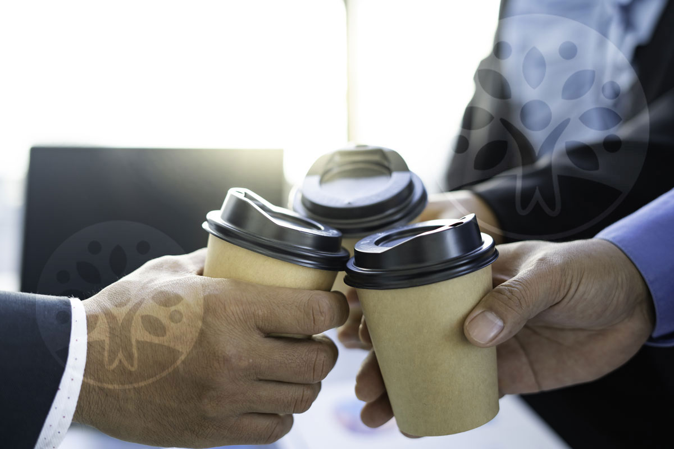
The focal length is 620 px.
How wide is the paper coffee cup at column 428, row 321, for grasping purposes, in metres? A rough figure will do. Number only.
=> 0.08
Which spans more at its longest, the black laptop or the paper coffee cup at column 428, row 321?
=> black laptop
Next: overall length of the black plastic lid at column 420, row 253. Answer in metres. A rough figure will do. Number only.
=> 0.09
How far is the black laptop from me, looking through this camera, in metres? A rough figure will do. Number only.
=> 0.70
